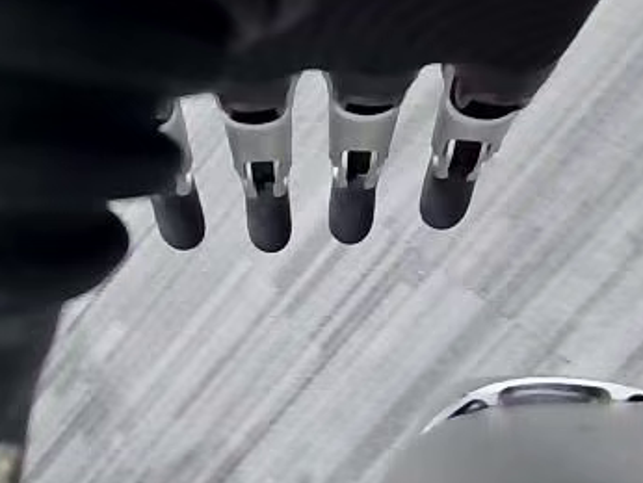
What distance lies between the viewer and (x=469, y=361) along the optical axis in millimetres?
667

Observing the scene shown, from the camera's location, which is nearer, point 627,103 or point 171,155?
point 171,155

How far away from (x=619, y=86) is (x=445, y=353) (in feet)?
1.23

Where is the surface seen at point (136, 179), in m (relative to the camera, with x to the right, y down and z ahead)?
(-0.020, -0.007, 0.061)

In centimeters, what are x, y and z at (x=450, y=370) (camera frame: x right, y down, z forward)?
(15.1, 15.3, 66.7)

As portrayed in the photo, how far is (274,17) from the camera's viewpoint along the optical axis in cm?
6.7

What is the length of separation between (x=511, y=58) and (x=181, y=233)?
0.11 metres

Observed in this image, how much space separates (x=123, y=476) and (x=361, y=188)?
0.75 m

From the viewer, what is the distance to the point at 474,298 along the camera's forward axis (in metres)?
0.69

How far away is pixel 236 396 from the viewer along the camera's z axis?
0.75m

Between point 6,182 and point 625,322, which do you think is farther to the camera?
point 625,322

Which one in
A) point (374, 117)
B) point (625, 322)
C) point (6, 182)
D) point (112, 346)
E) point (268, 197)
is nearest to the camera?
point (6, 182)

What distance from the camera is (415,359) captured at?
2.248 ft

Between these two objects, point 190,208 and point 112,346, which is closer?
point 190,208

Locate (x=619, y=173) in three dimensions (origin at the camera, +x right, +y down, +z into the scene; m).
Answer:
(0.334, -0.072, 0.697)

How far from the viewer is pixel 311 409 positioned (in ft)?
2.30

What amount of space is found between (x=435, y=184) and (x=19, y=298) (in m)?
0.13

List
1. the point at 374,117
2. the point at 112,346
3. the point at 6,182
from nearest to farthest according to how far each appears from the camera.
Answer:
the point at 6,182 < the point at 374,117 < the point at 112,346

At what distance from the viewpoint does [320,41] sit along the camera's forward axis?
0.08m

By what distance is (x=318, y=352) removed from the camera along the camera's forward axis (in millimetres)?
731

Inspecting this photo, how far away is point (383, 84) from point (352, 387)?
61.8cm

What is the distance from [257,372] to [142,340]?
215 millimetres

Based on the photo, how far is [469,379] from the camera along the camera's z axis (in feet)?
2.16
